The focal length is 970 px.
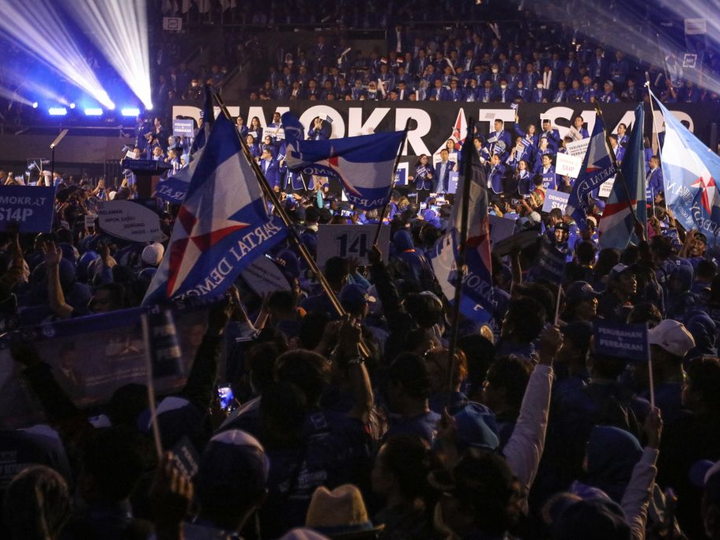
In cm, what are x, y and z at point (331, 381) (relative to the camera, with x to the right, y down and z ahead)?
(-13, 51, 447)

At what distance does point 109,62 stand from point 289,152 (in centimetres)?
2205

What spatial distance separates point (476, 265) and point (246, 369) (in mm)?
1404

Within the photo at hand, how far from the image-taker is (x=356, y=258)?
25.3ft

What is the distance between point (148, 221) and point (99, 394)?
4.70m

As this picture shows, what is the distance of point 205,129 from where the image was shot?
20.4 feet

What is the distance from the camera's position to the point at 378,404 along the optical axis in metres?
4.62

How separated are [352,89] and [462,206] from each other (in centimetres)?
2148

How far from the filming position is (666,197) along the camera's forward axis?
10.5m

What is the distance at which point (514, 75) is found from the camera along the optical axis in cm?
2432

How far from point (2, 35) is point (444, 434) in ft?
101

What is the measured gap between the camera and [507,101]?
23.6m

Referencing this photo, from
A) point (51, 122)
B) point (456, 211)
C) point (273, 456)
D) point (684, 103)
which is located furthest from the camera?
point (51, 122)

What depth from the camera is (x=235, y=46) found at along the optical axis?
29380 millimetres

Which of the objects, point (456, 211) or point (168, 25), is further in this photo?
point (168, 25)

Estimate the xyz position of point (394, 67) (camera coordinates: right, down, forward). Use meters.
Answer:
(0.92, -5.37, 25.81)

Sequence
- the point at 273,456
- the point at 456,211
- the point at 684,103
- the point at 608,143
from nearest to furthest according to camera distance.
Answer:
the point at 273,456 < the point at 456,211 < the point at 608,143 < the point at 684,103

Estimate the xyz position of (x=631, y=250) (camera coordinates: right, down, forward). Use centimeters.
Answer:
(250, -18, 896)

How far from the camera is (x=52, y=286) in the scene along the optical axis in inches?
234

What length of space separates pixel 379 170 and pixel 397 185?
12134 mm

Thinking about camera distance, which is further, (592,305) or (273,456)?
(592,305)

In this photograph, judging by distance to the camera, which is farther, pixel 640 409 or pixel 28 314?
pixel 28 314

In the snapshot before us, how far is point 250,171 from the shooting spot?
523cm
